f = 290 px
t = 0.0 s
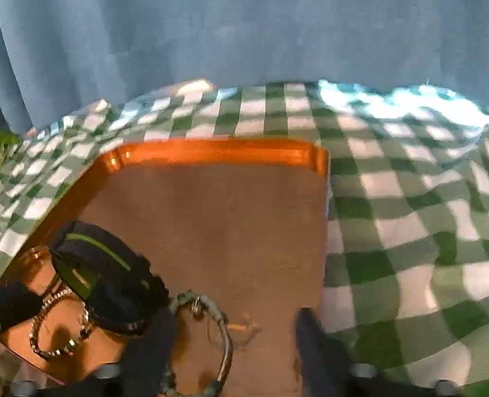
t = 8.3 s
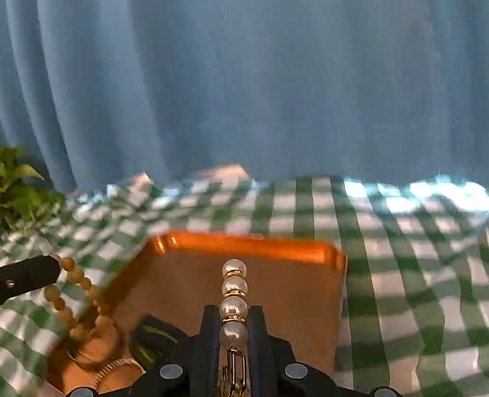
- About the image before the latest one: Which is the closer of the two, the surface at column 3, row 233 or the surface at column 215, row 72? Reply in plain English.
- the surface at column 3, row 233
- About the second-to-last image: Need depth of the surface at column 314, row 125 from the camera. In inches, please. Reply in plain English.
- I'd estimate 12.4 inches.
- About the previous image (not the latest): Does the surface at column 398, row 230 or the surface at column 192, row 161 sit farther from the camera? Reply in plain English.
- The surface at column 192, row 161 is farther.
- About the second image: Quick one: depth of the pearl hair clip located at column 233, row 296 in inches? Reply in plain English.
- It's 5.1 inches away.
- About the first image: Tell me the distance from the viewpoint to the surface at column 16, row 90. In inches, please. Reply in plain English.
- 18.2 inches from the camera.
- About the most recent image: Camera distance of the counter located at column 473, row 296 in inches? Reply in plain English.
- Estimated at 8.4 inches.
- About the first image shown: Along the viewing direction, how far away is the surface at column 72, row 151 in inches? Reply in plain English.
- About 14.6 inches from the camera.
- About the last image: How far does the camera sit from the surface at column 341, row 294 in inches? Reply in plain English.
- Maybe 9.7 inches.
